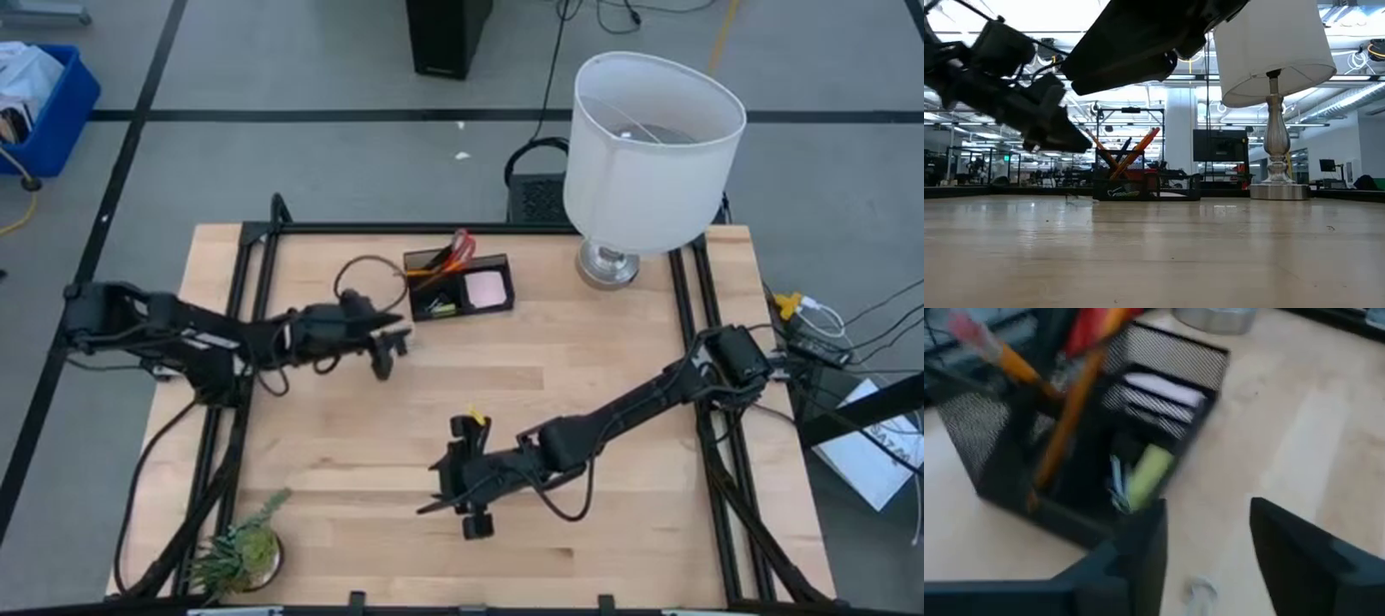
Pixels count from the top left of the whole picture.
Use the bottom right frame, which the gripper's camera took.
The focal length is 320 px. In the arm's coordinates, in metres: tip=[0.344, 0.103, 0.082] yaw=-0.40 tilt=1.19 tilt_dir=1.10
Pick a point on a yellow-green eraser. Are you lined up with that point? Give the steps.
Yellow-green eraser: at (1151, 473)
Going straight down, the gripper lands at: (1167, 613)
Offset right in the picture ≈ -0.016 m
Offset up in the picture ≈ 0.087 m
Picture right, in the arm's axes = (cos(yaw), sin(yaw)) = (cos(-0.40), sin(-0.40)) = (0.921, -0.389)
Picture up, in the arm's axes = (-sin(yaw), cos(yaw)) = (0.389, 0.921)
Move = offset right × picture right + offset up × picture up = -0.016 × (0.921, -0.389) + 0.087 × (0.389, 0.921) = (0.019, 0.086) m
Goal = tip + move = (0.344, 0.103) + (0.019, 0.086) = (0.363, 0.189) m
Distance to move = √(0.019² + 0.086²) = 0.088 m
Lined up (within 0.02 m)? 0.088 ≥ 0.02, so no
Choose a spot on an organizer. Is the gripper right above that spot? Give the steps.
Organizer: at (1009, 429)
Going straight down, the gripper lands at: (1167, 613)
Offset right in the picture ≈ -0.090 m
Offset up in the picture ≈ 0.054 m
Picture right, in the arm's axes = (cos(yaw), sin(yaw)) = (cos(-0.40), sin(-0.40)) = (0.921, -0.389)
Picture up, in the arm's axes = (-sin(yaw), cos(yaw)) = (0.389, 0.921)
Move = offset right × picture right + offset up × picture up = -0.090 × (0.921, -0.389) + 0.054 × (0.389, 0.921) = (-0.062, 0.085) m
Goal = tip + move = (0.344, 0.103) + (-0.062, 0.085) = (0.282, 0.188) m
Distance to move = √((-0.062)² + 0.085²) = 0.105 m
Lined up (within 0.02 m)? 0.105 ≥ 0.02, so no
